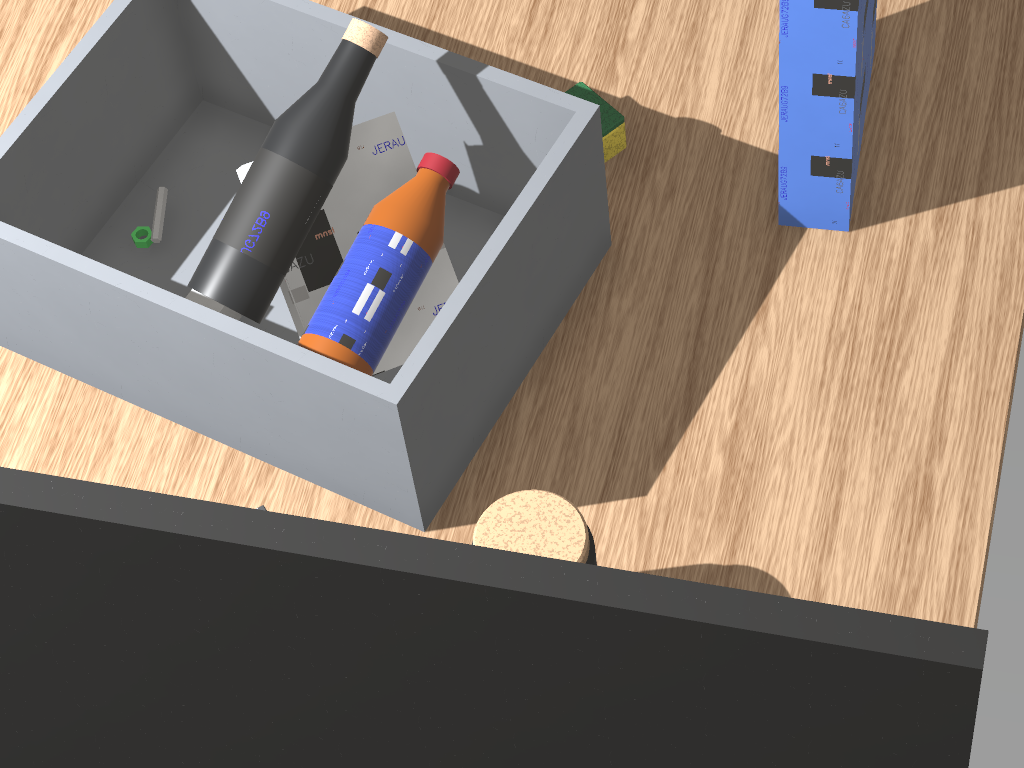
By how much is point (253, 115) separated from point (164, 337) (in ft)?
1.101

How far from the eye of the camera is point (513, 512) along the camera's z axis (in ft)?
5.579

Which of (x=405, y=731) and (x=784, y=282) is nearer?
(x=405, y=731)

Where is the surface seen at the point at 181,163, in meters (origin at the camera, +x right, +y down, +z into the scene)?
(-0.277, -0.185, 2.081)

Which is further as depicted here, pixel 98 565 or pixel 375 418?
pixel 375 418

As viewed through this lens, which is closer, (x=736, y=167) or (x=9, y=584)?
(x=9, y=584)

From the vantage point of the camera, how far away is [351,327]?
1793 mm

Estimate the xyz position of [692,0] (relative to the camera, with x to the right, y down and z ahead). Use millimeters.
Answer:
(155, -330, 2141)

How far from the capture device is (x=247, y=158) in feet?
6.818

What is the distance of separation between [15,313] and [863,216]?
67.4cm

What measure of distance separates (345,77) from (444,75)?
11.5cm

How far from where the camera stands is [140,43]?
1.997 metres

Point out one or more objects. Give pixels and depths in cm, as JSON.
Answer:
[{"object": "bottle", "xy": [288, 183], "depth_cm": 180.0}]

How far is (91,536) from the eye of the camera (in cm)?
119.8

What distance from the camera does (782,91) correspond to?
186.0cm

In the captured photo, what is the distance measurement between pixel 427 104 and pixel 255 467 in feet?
1.033

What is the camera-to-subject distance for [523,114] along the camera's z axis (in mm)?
1894

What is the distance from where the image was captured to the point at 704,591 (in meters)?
1.132
